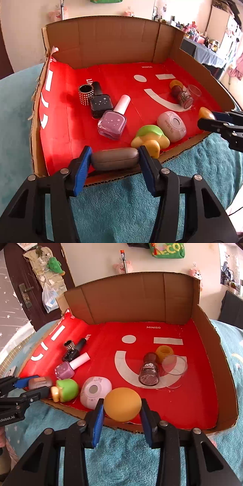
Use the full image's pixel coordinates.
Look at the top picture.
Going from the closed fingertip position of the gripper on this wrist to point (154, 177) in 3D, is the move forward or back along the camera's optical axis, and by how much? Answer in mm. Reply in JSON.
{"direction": "back", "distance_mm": 55}

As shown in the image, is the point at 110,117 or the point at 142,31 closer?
the point at 110,117

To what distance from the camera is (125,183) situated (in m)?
0.133

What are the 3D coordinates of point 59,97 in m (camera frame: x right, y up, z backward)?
(-0.101, 0.040, -0.168)

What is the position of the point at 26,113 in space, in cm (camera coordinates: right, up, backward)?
(-18.8, 1.6, -17.2)

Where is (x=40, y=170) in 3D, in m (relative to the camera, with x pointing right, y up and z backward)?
(-0.069, -0.043, -0.075)

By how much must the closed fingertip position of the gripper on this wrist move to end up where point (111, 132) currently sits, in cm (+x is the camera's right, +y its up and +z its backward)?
(-0.4, 1.8, -2.1)

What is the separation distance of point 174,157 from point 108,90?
16.9 centimetres

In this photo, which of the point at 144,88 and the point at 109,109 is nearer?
the point at 109,109

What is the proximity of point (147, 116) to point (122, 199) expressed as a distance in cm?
13.5

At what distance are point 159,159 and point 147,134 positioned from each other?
0.032 meters

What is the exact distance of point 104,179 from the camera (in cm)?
9.8

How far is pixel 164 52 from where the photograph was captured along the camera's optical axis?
303 millimetres

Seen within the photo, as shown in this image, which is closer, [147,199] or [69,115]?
[147,199]

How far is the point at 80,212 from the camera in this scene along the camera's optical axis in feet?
0.334

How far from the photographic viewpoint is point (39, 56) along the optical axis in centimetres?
88.5

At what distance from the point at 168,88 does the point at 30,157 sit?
0.314 m

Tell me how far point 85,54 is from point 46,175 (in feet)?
0.866

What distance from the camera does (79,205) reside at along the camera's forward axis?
10.7cm

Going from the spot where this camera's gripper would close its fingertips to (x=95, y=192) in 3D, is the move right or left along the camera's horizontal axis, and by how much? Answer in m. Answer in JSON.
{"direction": "left", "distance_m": 0.022}

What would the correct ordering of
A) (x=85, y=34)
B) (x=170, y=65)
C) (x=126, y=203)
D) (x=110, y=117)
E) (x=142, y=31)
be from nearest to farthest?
(x=126, y=203), (x=110, y=117), (x=85, y=34), (x=142, y=31), (x=170, y=65)

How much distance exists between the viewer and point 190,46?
82.0 centimetres

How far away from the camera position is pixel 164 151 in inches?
5.89

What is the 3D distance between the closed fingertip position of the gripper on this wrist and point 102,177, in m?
0.037

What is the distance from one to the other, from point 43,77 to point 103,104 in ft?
0.354

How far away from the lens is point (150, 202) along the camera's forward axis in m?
0.120

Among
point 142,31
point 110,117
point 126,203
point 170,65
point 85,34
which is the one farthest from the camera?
point 170,65
